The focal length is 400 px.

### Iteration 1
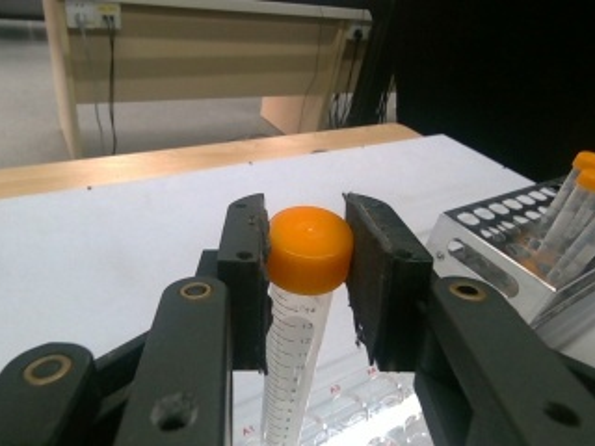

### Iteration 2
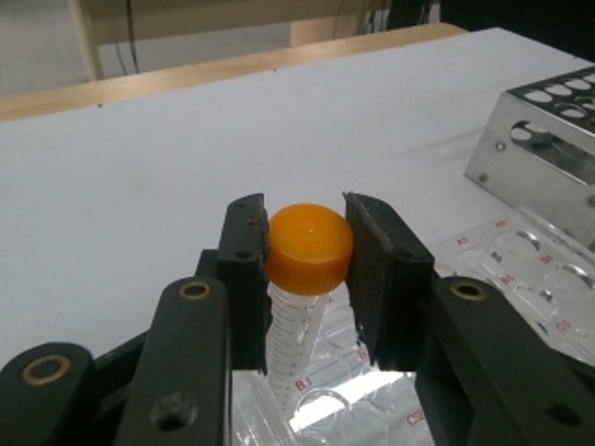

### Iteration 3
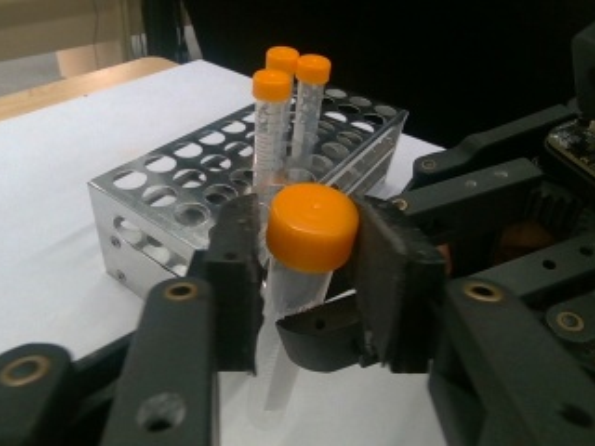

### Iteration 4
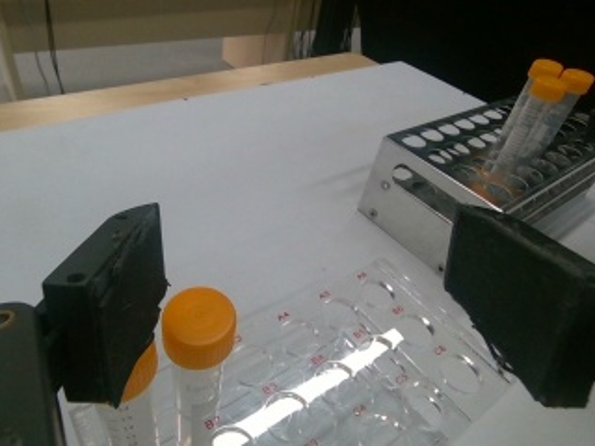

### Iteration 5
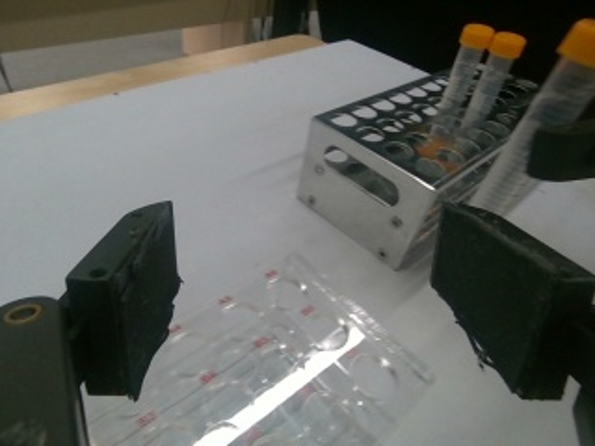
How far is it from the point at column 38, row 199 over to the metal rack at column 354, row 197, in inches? 9.2 inches
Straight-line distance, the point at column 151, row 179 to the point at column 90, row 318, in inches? 10.8 inches
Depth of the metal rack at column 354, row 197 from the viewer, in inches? 11.3 inches
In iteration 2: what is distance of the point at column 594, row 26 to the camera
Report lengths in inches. 42.8 inches
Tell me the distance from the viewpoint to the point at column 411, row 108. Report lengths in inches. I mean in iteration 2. 16.6 inches
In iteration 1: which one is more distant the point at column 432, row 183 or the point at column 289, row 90 the point at column 289, row 90
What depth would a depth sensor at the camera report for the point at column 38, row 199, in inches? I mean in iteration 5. 11.3 inches
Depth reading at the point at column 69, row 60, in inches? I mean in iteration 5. 77.9 inches
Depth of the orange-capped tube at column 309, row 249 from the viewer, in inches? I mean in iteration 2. 3.4 inches
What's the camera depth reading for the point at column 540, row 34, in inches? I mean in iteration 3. 32.9 inches
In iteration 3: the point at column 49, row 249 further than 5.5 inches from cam yes
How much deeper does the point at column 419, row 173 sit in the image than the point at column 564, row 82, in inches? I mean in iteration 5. 3.7 inches
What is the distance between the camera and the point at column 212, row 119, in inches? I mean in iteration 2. 14.7 inches
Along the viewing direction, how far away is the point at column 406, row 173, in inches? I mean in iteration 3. 16.1 inches
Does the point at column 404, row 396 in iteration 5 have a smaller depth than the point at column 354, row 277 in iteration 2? no
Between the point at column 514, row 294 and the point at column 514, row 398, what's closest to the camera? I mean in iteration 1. the point at column 514, row 398
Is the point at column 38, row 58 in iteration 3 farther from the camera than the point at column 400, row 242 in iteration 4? yes
